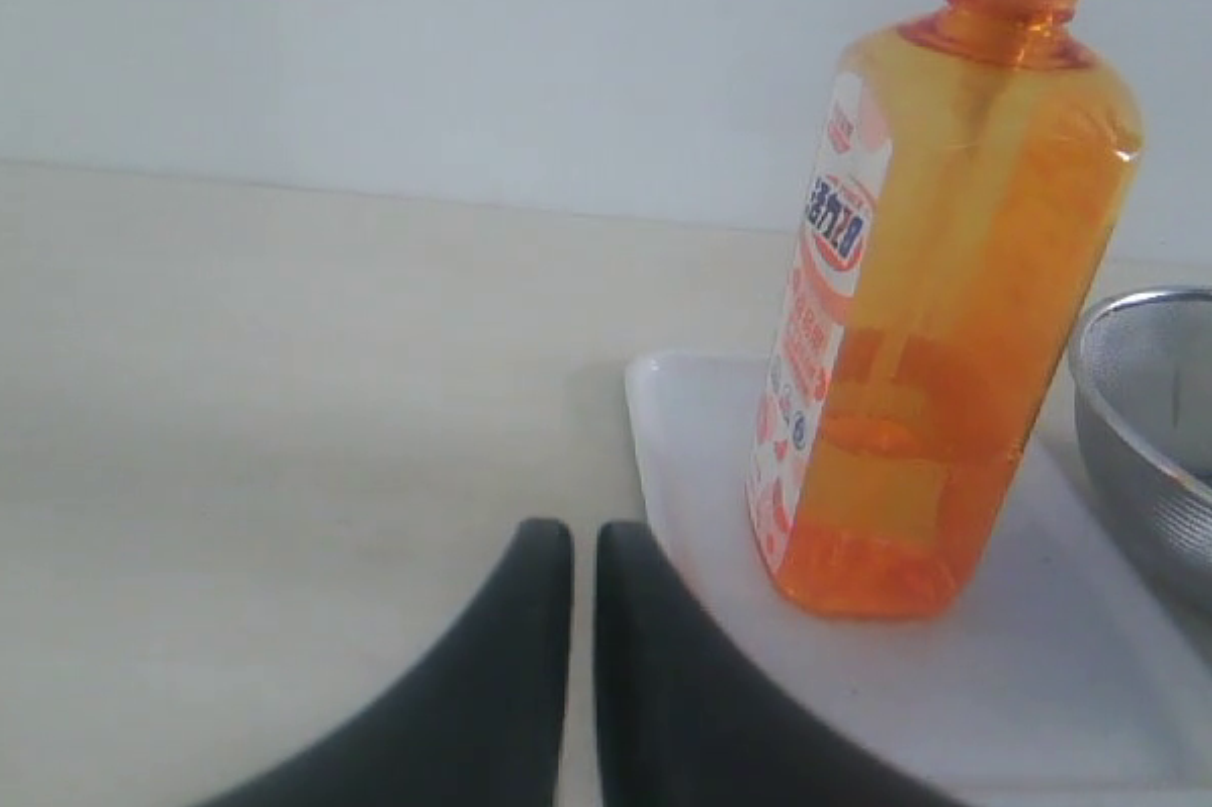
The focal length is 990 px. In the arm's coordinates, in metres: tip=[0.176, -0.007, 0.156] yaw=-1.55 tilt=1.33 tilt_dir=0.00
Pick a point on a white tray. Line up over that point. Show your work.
White tray: pixel (1055, 698)
Going straight down, the gripper lands: below the image
Gap right in the image ≈ 0.172 m
Gap up in the image ≈ 0.139 m
Image right, in the arm's axes = (cos(yaw), sin(yaw)) = (cos(-1.55), sin(-1.55)) = (0.021, -1.000)
Image up, in the arm's axes = (-sin(yaw), cos(yaw)) = (1.000, 0.021)
Move = gap right × image right + gap up × image up = 0.172 × (0.021, -1.000) + 0.139 × (1.000, 0.021) = (0.143, -0.169) m
Goal = tip + move = (0.176, -0.007) + (0.143, -0.169) = (0.319, -0.176) m
Length of the move = √(0.143² + (-0.169)²) = 0.221 m
Lined up to begin with (within 0.02 m)? 0.221 ≥ 0.02, so no
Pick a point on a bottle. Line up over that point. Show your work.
Bottle: pixel (982, 138)
Going straight down, the gripper lands: below the image
Gap right in the image ≈ 0.102 m
Gap up in the image ≈ 0.173 m
Image right, in the arm's axes = (cos(yaw), sin(yaw)) = (cos(-1.55), sin(-1.55)) = (0.021, -1.000)
Image up, in the arm's axes = (-sin(yaw), cos(yaw)) = (1.000, 0.021)
Move = gap right × image right + gap up × image up = 0.102 × (0.021, -1.000) + 0.173 × (1.000, 0.021) = (0.175, -0.098) m
Goal = tip + move = (0.176, -0.007) + (0.175, -0.098) = (0.351, -0.105) m
Length of the move = √(0.175² + (-0.098)²) = 0.201 m
Lined up to begin with (within 0.02 m)? 0.201 ≥ 0.02, so no
